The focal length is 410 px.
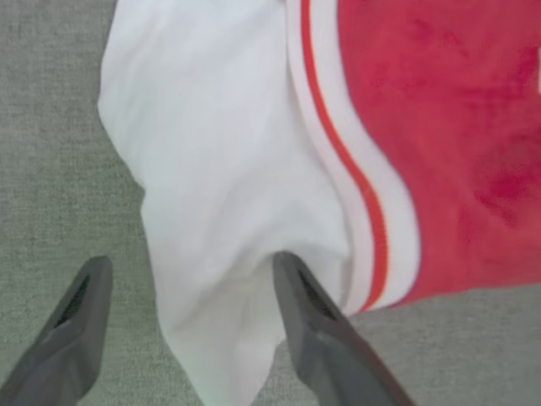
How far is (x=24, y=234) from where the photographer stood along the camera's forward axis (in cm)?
13.0

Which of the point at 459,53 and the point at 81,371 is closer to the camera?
the point at 81,371

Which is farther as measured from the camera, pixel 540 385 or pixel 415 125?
pixel 540 385

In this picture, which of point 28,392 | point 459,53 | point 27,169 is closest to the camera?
point 28,392

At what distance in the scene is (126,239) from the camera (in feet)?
0.454

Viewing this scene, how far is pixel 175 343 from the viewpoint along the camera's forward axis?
5.38 inches

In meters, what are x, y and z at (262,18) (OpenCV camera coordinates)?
(-0.003, -0.060, 0.136)

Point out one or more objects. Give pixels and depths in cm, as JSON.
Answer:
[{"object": "white sleeve", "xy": [207, 166], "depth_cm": 13.2}]

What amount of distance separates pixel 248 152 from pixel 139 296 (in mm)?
64

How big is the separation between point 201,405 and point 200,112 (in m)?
0.110

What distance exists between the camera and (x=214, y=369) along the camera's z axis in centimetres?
13.8

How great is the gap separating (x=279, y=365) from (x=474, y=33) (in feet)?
0.443

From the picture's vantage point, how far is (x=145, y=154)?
13.1 cm

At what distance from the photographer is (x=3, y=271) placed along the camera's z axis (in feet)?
0.425

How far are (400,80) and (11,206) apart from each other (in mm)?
137

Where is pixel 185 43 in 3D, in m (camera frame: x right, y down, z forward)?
(-0.027, -0.052, 0.132)

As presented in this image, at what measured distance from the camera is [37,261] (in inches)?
5.20

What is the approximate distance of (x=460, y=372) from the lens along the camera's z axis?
0.572ft
